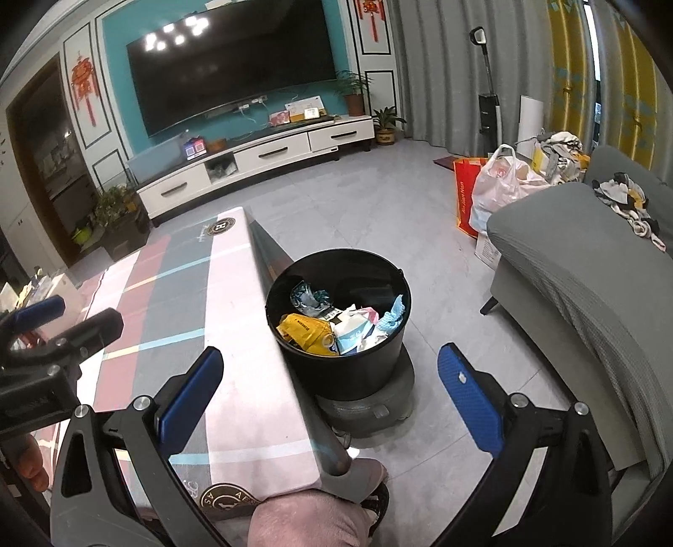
Would the spot at <315, 454> be farther from the viewpoint than the bin @ <337, 375>? (yes/no)
no
Find which of the spot at <342, 120> and the spot at <417, 452> lies farther from the camera.
the spot at <342, 120>
nearer the camera? the spot at <531, 282> or the spot at <423, 198>
the spot at <531, 282>
So how far away from us is the yellow wrapper in this picture, in cm? Write numbers in words.
thirty-two centimetres
